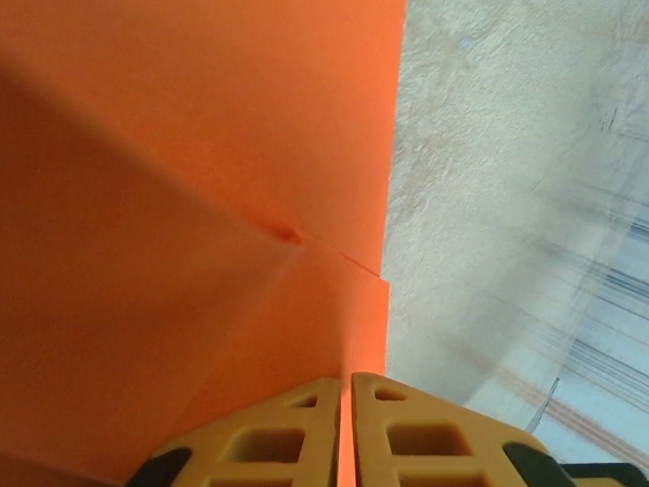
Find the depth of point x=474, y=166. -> Its depth is about 10.8 cm.
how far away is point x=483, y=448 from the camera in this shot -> Close to 6.3 cm.
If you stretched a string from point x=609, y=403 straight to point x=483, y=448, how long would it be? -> It comes to 69.8 cm.
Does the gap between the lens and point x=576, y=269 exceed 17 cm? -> Yes
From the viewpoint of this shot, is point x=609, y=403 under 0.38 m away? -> No
